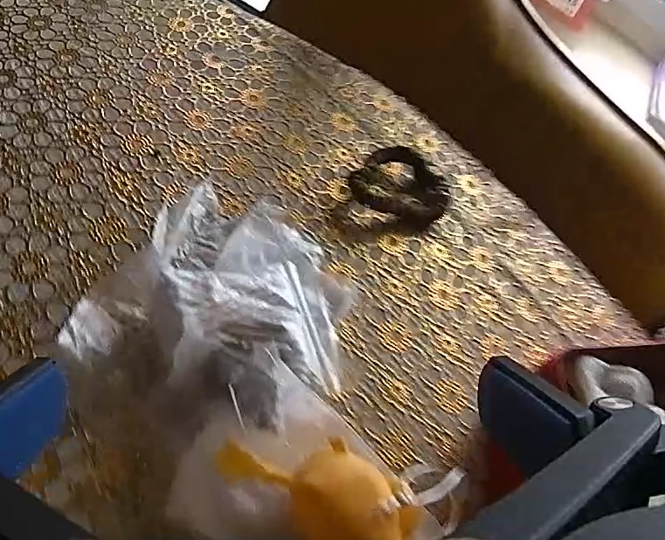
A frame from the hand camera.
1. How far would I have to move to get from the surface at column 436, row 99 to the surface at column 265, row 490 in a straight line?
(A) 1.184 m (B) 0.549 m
(B)
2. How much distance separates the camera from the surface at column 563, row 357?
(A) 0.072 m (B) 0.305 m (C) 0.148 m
(B)
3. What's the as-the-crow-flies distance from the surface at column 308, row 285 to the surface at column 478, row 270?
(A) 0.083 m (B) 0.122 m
(B)
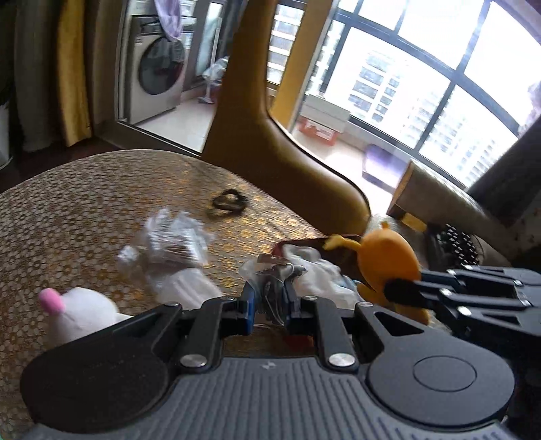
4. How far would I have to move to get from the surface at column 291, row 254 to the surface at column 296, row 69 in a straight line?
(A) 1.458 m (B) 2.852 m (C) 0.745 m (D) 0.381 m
(C)
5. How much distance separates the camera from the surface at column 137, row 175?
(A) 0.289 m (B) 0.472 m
(B)
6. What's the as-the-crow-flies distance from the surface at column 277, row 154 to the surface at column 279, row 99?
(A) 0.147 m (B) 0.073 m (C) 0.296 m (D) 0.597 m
(C)
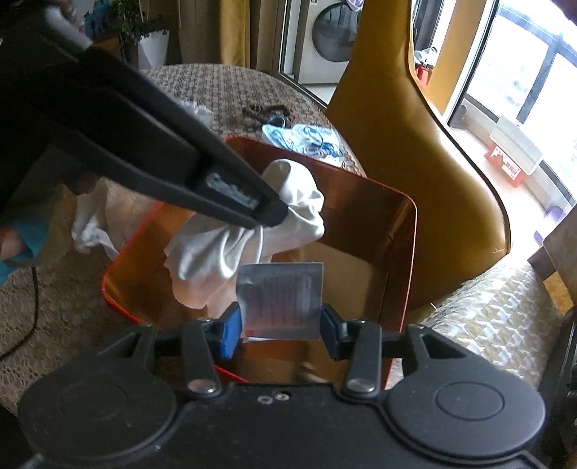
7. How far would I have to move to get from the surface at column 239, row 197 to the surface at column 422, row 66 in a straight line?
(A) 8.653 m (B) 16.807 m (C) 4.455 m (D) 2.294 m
(D)
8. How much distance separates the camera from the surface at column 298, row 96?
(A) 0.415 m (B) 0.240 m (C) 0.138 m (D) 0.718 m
(A)
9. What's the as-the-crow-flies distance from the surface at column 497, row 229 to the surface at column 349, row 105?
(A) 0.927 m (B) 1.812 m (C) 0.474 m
(C)
